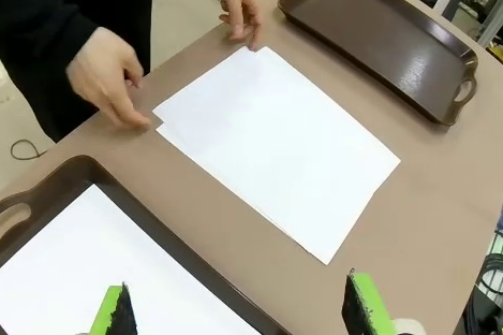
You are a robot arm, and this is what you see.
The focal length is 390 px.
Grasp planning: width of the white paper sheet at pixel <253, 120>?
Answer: 315 millimeters
